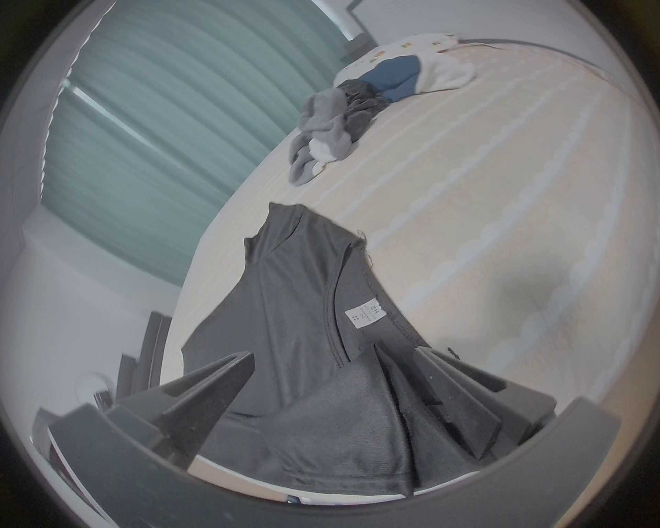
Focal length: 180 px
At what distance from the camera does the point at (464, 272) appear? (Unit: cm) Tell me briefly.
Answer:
From the viewpoint of this photo, the point at (464, 272) is 12.2 cm away.
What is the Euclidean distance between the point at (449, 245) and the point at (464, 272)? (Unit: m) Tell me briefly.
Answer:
The Euclidean distance from the point at (449, 245) to the point at (464, 272) measures 0.029 m.
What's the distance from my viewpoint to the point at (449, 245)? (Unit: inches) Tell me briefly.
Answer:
The camera is separated from the point at (449, 245) by 5.5 in.
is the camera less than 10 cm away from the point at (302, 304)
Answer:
No
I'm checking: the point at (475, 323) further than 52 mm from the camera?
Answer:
Yes
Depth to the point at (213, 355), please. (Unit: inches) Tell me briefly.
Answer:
The camera sees the point at (213, 355) at a depth of 11.8 in.
